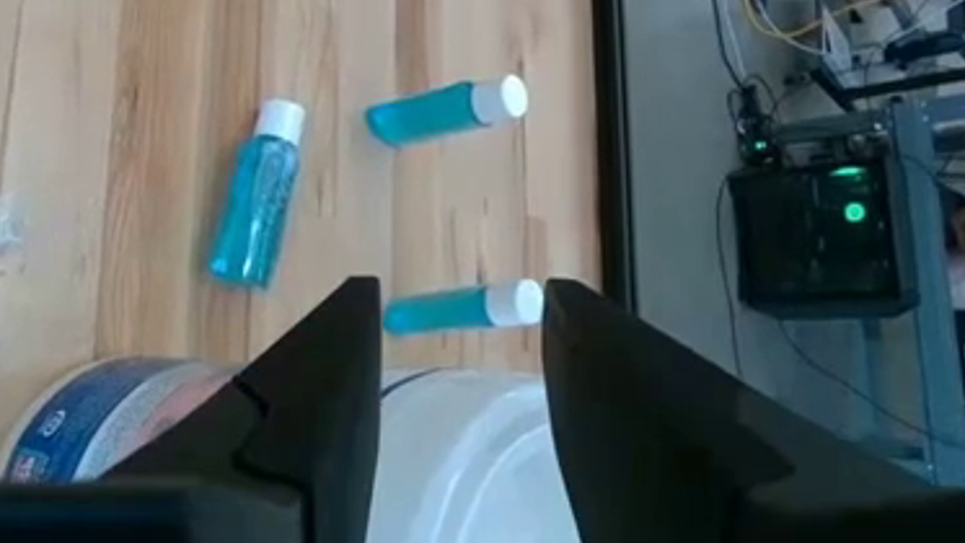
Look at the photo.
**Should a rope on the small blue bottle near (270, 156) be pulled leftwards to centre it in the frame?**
No.

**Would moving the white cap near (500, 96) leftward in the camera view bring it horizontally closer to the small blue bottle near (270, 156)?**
Yes.

